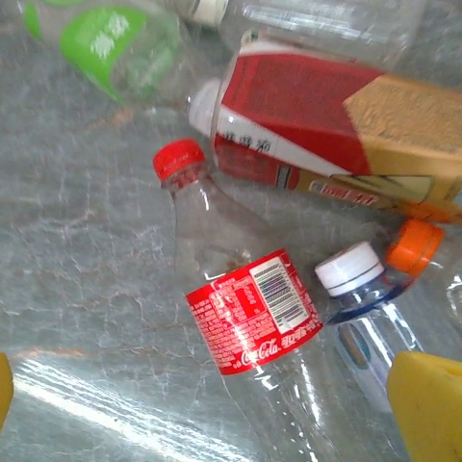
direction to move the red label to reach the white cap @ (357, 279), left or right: right
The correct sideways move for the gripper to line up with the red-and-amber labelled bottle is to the right.
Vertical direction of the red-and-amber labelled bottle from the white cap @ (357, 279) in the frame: up
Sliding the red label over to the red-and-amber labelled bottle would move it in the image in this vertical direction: up.
